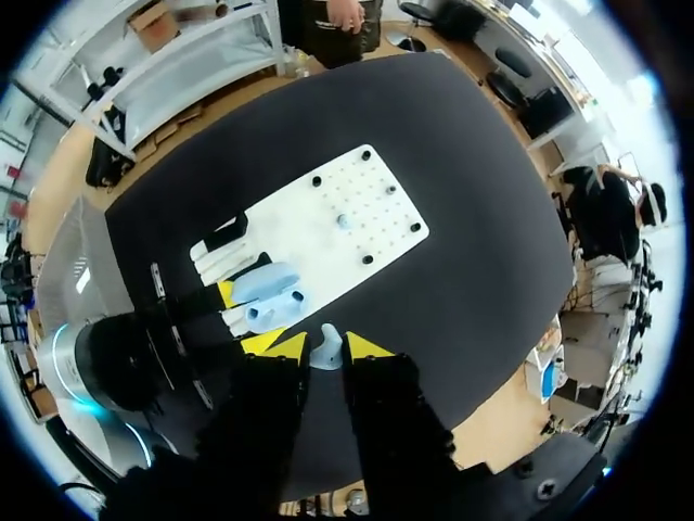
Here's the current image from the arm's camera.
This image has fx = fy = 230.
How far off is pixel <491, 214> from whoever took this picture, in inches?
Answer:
13
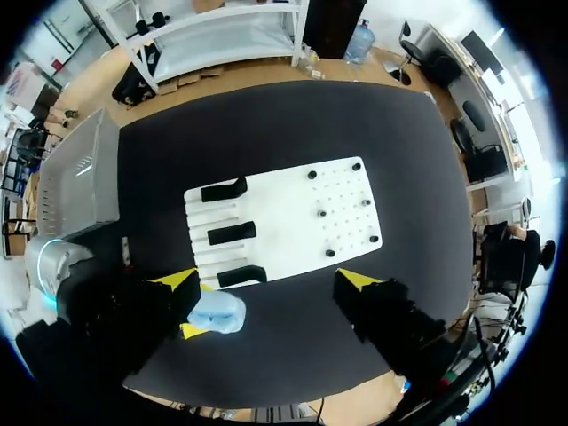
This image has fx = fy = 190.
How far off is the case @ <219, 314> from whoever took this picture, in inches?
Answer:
5
